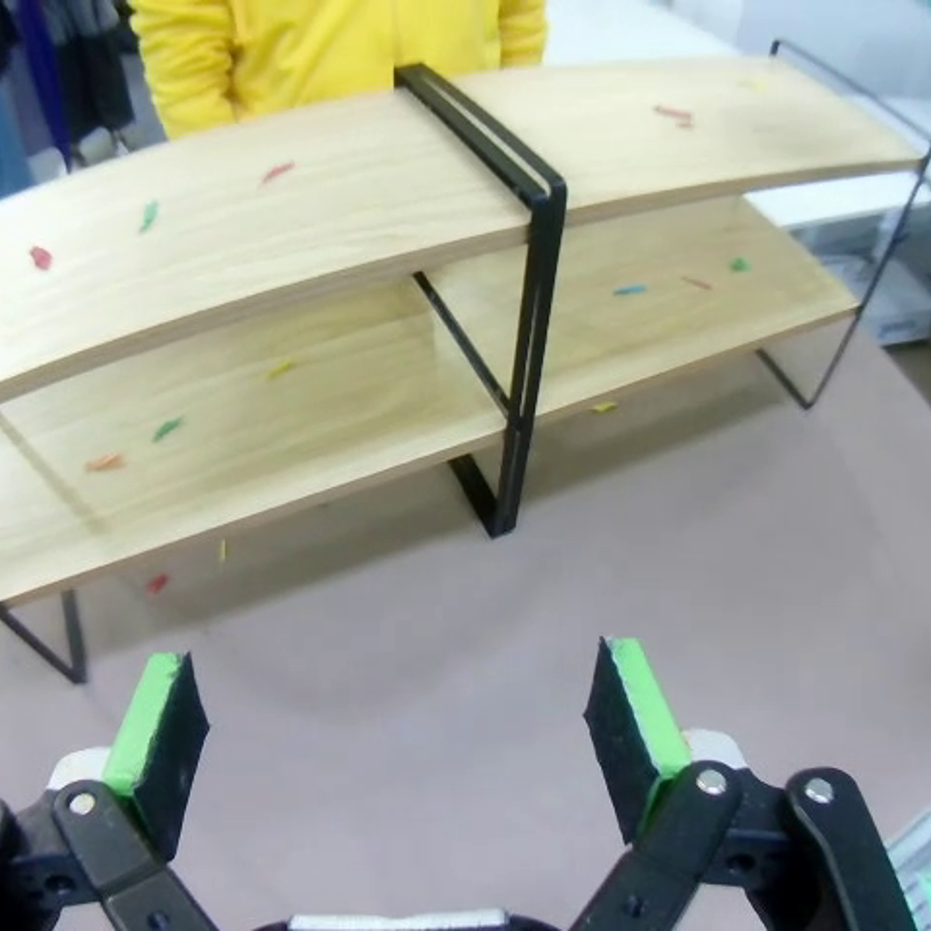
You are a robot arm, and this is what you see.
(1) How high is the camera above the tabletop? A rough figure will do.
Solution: 57 cm
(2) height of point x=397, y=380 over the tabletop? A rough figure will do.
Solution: 16 cm
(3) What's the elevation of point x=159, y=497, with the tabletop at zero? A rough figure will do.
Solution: 16 cm
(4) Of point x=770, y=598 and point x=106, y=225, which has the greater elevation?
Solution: Point x=106, y=225
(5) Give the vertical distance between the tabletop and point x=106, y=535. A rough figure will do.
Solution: 16 cm
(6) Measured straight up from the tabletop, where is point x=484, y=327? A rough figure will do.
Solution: 16 cm
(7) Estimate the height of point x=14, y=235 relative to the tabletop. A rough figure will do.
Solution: 34 cm
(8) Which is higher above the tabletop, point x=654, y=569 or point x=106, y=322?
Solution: Point x=106, y=322
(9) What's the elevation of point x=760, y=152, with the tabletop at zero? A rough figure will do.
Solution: 34 cm
